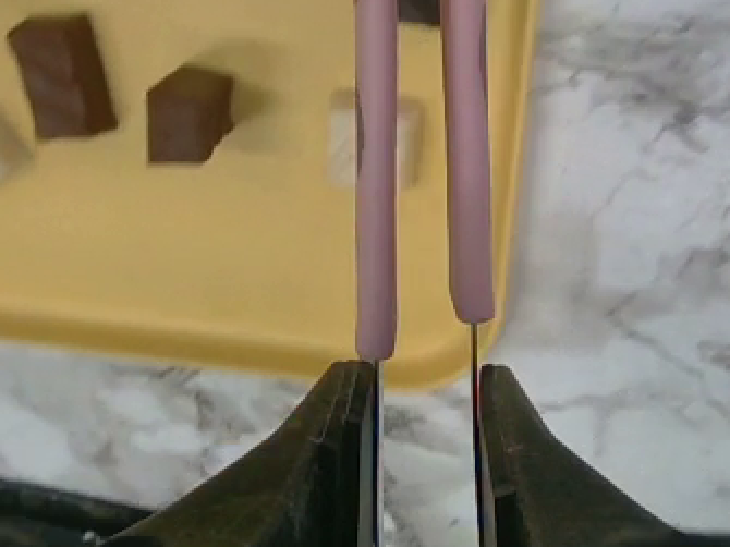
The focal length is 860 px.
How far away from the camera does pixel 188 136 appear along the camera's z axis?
0.24 metres

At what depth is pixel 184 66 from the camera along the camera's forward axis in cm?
26.1

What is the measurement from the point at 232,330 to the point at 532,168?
4.59 inches

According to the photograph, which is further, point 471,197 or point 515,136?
point 515,136

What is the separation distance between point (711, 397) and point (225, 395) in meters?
0.17

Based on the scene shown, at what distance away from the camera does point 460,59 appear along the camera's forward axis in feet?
0.46

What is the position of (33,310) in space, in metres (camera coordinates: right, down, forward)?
(-0.115, 0.013, 0.311)

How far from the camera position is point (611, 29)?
0.772 feet

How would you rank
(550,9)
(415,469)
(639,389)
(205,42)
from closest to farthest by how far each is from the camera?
(550,9), (205,42), (639,389), (415,469)

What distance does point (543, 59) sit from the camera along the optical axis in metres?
0.24

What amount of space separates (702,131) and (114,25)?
0.18 m

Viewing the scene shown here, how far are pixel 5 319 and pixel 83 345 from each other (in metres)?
0.03

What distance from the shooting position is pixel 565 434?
0.29 m

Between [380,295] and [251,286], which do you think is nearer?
[380,295]

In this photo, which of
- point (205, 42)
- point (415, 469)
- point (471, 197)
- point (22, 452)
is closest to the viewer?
point (471, 197)

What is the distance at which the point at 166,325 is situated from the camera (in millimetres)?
303

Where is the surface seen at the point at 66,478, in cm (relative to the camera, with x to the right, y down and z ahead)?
(-11.5, 8.0, 34.6)

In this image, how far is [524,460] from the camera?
3.75 inches

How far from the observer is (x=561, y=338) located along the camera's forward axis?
278 millimetres

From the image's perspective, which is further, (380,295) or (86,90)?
(86,90)

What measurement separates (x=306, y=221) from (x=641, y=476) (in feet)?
0.48

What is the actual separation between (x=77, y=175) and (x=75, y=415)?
9.7 centimetres

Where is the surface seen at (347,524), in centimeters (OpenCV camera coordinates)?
(-0.2, 3.4, 11.6)
